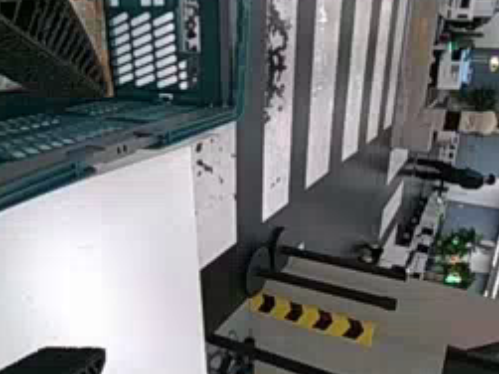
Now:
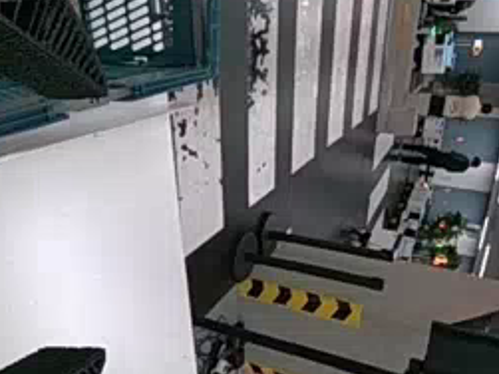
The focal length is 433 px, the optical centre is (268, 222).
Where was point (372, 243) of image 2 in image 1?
[384, 259]
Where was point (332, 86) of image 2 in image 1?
[348, 100]
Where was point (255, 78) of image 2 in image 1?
[272, 94]
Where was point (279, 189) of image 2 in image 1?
[292, 205]
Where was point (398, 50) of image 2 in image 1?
[414, 66]
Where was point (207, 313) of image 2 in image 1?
[217, 328]
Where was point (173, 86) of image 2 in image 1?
[200, 131]
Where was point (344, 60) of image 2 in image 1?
[361, 74]
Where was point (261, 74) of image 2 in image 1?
[278, 90]
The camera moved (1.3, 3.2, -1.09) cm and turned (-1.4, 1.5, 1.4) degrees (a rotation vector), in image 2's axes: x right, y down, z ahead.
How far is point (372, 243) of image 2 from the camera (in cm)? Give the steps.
Same point in image 1: (384, 259)
Lens distortion: small
Corrected for the turn = (384, 259) rotated by (1.4, -1.5, -1.4) degrees = (372, 245)
Parallax in y = 245 - 243 = 2 px, too small to triangulate
Depth ≈ 618.9 cm
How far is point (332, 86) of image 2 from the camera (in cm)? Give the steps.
Same point in image 1: (348, 100)
Lens distortion: small
Corrected for the turn = (348, 100) rotated by (1.4, -1.5, -1.4) degrees = (334, 87)
Parallax in x = 334 - 332 = 2 px, too small to triangulate
Depth ≈ 391.9 cm
